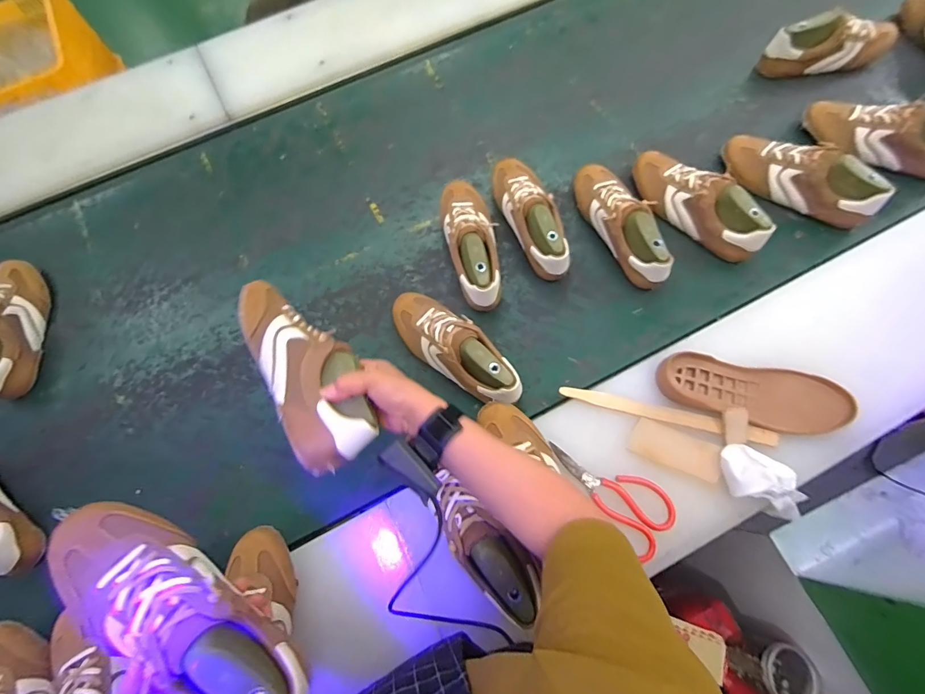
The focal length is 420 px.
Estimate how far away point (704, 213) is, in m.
0.705
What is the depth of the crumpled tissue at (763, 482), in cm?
55.3
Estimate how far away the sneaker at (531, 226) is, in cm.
75.4
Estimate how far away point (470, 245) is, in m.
0.698
